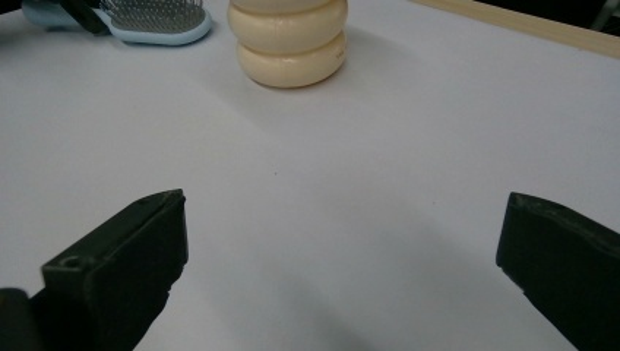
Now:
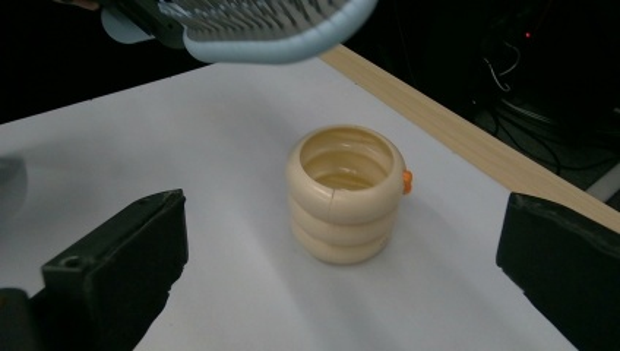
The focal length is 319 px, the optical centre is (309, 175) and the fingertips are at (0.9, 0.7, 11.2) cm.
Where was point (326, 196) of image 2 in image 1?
out of view
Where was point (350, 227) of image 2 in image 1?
[300, 15]
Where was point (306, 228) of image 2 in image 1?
[250, 44]
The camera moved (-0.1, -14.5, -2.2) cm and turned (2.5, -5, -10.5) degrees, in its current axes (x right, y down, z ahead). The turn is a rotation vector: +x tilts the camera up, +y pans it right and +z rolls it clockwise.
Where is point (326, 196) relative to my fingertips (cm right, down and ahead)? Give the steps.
In image 1: out of view, so can't triangulate
Depth by eye ≈ 23.8 cm
Right of the camera = (x − centre x) × depth ÷ focal length = (326 − 309) × 23.8 ÷ 319 = 1.3 cm
Down from the camera = (y − centre y) × depth ÷ focal length = (196 − 175) × 23.8 ÷ 319 = 1.6 cm
Offset = (right, down, depth) − fingertips = (1.3, 1.6, 23.8) − (0.9, 0.7, 11.2) = (0.4, 0.9, 12.6) cm
Would the fingertips close on that exact spot? no
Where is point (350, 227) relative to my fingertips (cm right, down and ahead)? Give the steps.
In image 1: (300, 15)
Lens distortion: small
With the camera's turn undone = (300, 15) rotated by (-2.5, 5, 10.5) degrees = (355, 35)
Parallax in y = 35 − 227 = -192 px
Pixels from centre = 35 − 175 = -140 px
Depth = (focal length × move down − pixels from centre × move ahead) ÷ parallax = (319 × (-14.5) − (-140) × (-2.2)) ÷ (-192) = (-4625.5 − 308) ÷ (-192) = -4933.5 ÷ (-192) = 25.7 cm
Right of the camera = (x − centre x) × depth ÷ focal length = (350 − 309) × 25.7 ÷ 319 = 3.3 cm
Down from the camera = (y − centre y) × depth ÷ focal length = (227 − 175) × 25.7 ÷ 319 = 4.2 cm
Offset = (right, down, depth) − fingertips = (3.3, 4.2, 25.7) − (0.9, 0.7, 11.2) = (2.4, 3.5, 14.5) cm
Would the fingertips close on that exact spot? no
